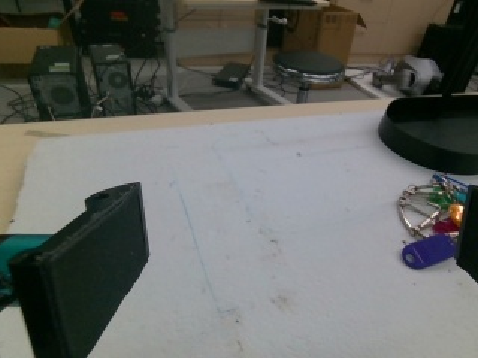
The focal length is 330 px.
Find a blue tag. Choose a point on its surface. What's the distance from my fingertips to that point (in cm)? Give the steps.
Where the fingertips would meet: pixel (296, 200), depth ~ 11.4 cm
Blue tag: pixel (427, 251), depth ~ 26.6 cm
Ahead = object depth - fingertip depth = 26.6 - 11.4 = 15.2 cm
Right of the fingertips ~ 12.1 cm
Down from the fingertips ~ 5.2 cm
Total distance = sqrt(ahead**2 + right**2 + down**2) = sqrt(15.2**2 + 12.1**2 + 5.2**2) = 20.1 cm
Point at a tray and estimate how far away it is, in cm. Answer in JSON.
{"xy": [460, 134], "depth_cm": 47.7}
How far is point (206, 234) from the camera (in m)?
0.27
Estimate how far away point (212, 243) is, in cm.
25.9
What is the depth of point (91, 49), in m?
1.62
